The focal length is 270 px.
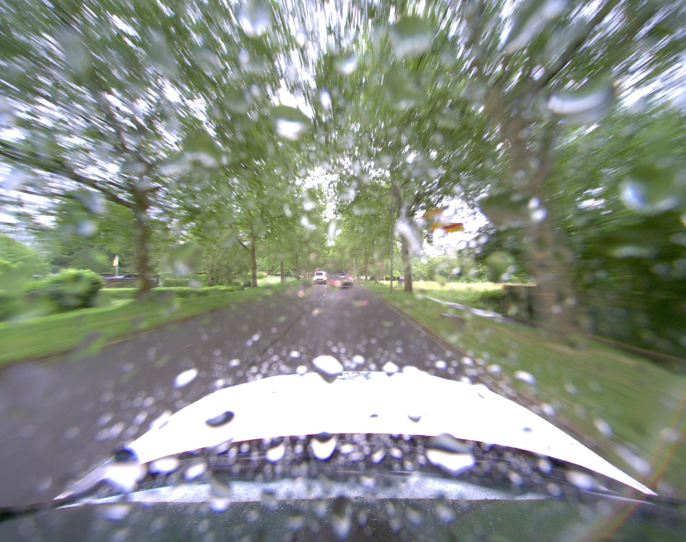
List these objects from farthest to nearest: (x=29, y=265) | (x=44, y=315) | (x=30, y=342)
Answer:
(x=29, y=265), (x=44, y=315), (x=30, y=342)

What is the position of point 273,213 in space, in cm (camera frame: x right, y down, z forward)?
(-628, -514, 2444)

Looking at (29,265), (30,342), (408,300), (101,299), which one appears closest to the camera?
(30,342)

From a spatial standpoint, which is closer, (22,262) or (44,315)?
(44,315)

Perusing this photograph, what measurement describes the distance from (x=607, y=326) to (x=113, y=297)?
1441 inches

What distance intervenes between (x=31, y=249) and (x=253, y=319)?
51603 millimetres

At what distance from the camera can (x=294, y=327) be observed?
7.59 metres

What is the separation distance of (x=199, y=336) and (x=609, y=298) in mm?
15882

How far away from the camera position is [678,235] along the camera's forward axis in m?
6.81

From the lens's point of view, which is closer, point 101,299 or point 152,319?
point 152,319

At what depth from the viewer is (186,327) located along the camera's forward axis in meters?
7.90

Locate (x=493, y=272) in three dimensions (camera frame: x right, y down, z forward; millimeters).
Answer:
(7967, 77, 14054)

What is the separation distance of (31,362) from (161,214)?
1473 cm

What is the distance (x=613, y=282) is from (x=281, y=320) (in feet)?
52.4

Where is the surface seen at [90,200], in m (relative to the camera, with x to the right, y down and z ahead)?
(-11.66, -3.23, 12.54)

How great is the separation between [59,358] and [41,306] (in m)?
18.5

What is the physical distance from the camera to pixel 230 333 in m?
6.87

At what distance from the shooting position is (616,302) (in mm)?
11170

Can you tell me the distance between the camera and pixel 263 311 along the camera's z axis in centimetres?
1093

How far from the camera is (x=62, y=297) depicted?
1882 centimetres

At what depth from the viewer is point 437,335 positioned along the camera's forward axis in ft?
20.8

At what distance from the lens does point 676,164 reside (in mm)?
5338

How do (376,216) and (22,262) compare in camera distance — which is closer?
(376,216)
